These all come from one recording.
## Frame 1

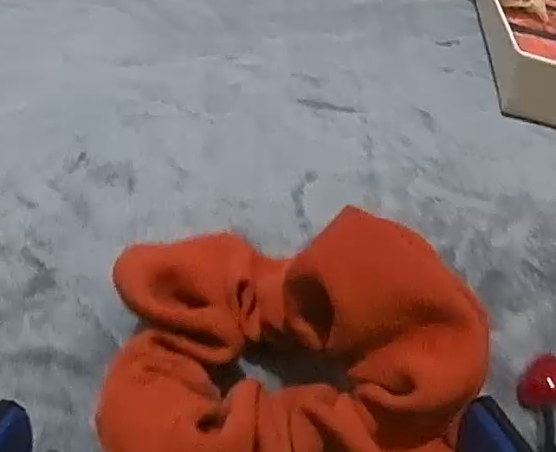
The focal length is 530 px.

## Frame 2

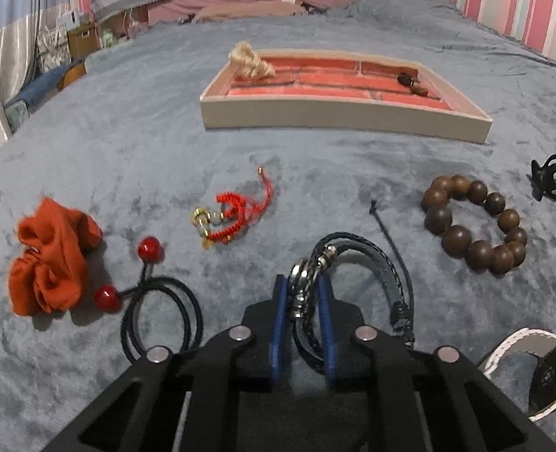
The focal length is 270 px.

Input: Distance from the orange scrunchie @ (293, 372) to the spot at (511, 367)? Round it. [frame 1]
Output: roughly 7 cm
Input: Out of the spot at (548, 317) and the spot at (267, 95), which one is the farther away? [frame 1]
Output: the spot at (267, 95)
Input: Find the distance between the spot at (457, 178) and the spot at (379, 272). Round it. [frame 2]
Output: roughly 11 cm
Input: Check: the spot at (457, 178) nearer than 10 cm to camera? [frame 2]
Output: no
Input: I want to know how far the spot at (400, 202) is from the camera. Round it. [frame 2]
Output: roughly 18 cm
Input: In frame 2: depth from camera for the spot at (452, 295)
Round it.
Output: roughly 13 cm
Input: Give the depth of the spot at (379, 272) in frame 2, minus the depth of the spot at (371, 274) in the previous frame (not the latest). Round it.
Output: 3 cm
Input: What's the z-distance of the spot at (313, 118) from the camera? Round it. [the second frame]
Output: roughly 25 cm
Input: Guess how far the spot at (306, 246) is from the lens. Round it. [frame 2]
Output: roughly 16 cm
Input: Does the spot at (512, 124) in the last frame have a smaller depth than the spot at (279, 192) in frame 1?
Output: no
